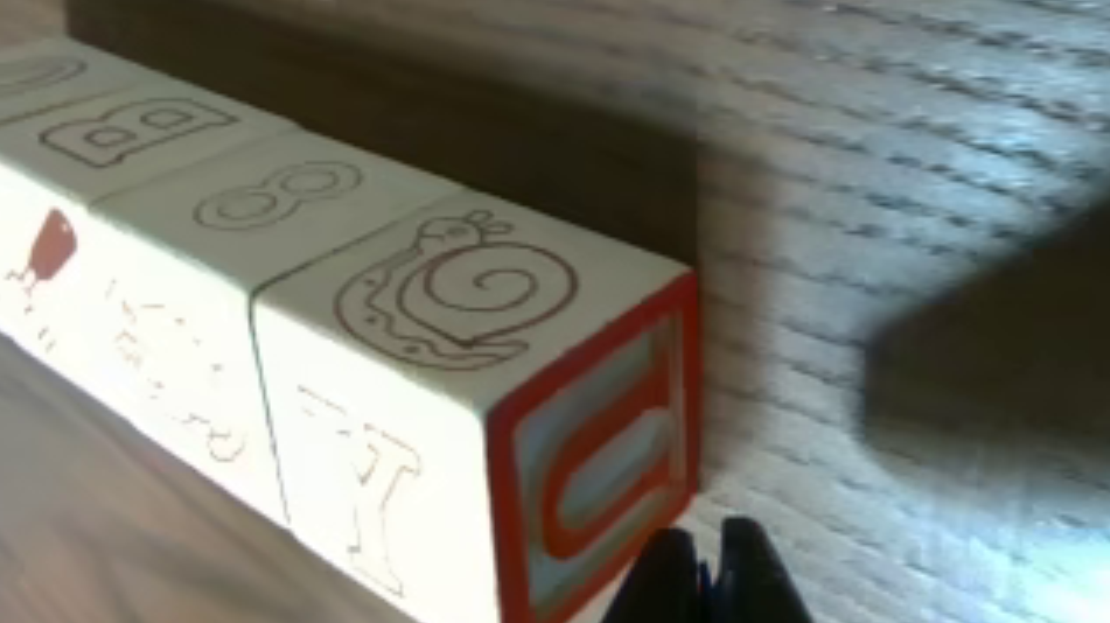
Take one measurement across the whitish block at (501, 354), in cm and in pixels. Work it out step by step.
True span ≈ 3.9 cm
Opposite edges: (354, 576), (584, 232)
Apparent span = √((584 − 354)² + (576 − 232)²) = 414 px
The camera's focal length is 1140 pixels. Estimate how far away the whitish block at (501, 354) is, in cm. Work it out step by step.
Distance = focal length × true span / apparent span = 1140 × 3.9 / 414 = 10.7 cm
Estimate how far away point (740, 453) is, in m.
0.114
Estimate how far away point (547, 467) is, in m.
0.098
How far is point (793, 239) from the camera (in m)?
0.101
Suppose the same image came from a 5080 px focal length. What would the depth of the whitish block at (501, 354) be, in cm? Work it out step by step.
Distance = focal length × true span / apparent span = 5080 × 3.9 / 414 = 47.9 cm
